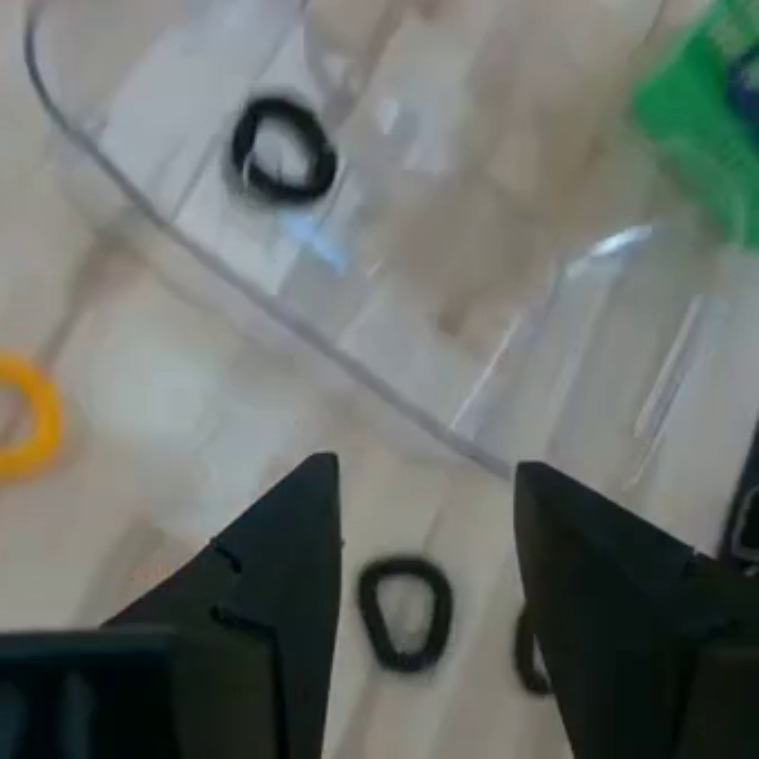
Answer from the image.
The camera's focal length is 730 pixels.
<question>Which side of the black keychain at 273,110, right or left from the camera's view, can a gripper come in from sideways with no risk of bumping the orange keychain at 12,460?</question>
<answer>right</answer>
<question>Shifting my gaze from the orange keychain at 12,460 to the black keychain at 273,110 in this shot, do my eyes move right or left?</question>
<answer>right</answer>
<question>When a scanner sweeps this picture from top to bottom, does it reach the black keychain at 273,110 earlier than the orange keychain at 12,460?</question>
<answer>yes</answer>
